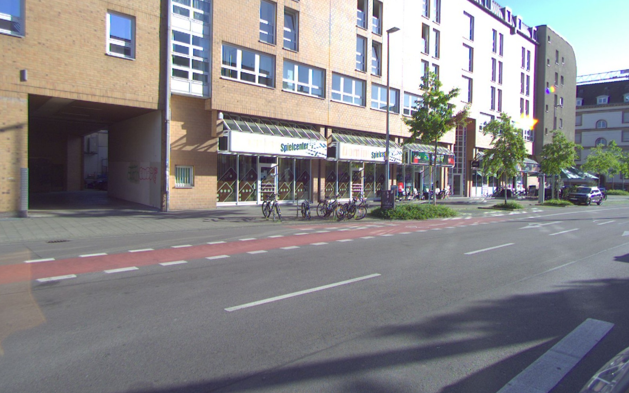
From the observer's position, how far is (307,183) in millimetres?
24268

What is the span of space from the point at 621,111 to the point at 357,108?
69.5m

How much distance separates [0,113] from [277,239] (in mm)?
10805

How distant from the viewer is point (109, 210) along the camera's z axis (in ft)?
51.3

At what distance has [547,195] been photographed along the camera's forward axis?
4059 centimetres

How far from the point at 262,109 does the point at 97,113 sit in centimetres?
822

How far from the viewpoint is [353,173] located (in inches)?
1069

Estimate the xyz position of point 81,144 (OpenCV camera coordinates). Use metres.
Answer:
(-20.58, -4.41, 33.43)

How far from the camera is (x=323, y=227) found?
13551 millimetres

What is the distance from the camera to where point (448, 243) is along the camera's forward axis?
1034 centimetres

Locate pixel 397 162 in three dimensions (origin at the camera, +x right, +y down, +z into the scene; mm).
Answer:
(6237, -2471, 30168)

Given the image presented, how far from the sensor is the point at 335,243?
998cm

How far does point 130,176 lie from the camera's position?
65.2 feet

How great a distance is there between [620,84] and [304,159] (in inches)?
3082

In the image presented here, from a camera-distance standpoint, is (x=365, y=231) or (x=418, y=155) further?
(x=418, y=155)

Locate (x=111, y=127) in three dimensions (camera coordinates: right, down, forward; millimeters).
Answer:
(-11845, -3858, 22168)

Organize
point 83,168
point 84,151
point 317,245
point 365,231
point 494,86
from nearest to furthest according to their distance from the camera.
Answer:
point 317,245, point 365,231, point 83,168, point 84,151, point 494,86

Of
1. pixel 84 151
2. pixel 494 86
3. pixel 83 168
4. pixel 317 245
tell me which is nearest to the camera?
pixel 317 245

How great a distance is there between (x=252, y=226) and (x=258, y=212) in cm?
406

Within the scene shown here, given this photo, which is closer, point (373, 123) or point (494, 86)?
point (373, 123)

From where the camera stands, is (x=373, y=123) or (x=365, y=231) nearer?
(x=365, y=231)

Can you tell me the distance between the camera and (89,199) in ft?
64.2

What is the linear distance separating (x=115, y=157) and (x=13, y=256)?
15499mm
